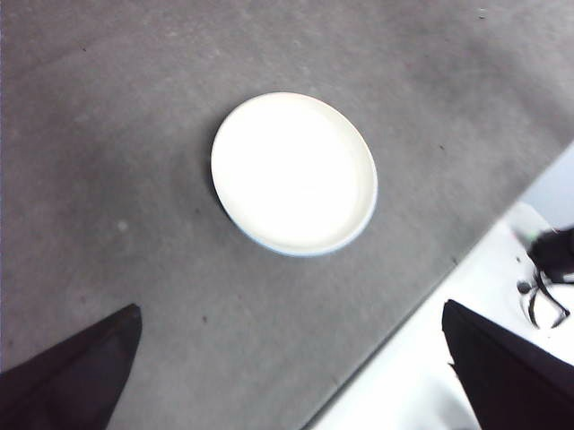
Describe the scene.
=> A round, empty white plate with a bluish edge lies on a dark grey surface. Two dark gripper fingers reach in from the lower corners. At the right is a pale area with a blurry black object on it.
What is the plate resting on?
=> It is resting on a dark grey, worn-looking surface.
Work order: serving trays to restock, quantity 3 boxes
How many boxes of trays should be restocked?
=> The work order says 3 boxes.
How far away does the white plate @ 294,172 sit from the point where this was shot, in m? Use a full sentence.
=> Along the camera's viewing axis, the white plate @ 294,172 is 0.505 meters out.
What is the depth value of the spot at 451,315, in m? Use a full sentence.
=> From the lens, the spot at 451,315 is about 0.115 meters away.
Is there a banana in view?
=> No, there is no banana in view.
